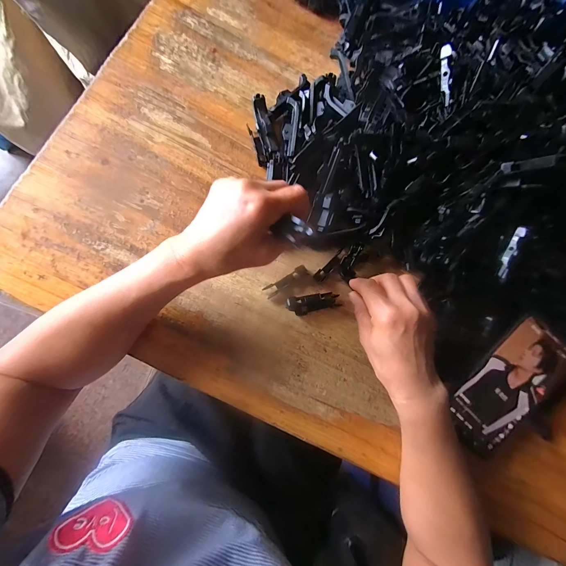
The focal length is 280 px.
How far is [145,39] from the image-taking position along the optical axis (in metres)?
0.35

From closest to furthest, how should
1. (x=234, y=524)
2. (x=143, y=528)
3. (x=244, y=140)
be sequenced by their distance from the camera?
(x=143, y=528) < (x=234, y=524) < (x=244, y=140)

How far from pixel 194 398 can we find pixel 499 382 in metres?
0.41

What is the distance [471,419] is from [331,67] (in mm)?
462

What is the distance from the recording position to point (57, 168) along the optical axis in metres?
0.32

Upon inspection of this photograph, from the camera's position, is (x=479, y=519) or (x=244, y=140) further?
(x=244, y=140)

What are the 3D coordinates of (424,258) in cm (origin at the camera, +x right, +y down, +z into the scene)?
(15.8, -2.8, 31.3)

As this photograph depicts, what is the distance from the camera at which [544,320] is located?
0.32 m

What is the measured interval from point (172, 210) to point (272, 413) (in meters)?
0.25

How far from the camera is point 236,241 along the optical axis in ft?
0.71

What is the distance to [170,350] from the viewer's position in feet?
0.98

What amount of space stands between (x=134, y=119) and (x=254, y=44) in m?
0.18

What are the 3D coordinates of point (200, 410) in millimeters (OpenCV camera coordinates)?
(-127, 195, 431)

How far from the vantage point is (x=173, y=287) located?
0.774 feet

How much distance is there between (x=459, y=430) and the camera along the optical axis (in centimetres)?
31.2

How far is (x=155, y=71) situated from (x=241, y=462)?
0.51 meters

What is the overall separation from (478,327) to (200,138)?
1.297 feet

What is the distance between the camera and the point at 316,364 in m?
0.32

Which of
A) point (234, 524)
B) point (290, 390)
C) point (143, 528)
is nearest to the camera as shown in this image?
point (143, 528)

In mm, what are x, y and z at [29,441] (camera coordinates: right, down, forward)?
(-208, 130, 232)

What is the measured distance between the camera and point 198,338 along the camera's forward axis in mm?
307

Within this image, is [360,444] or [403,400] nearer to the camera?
[403,400]
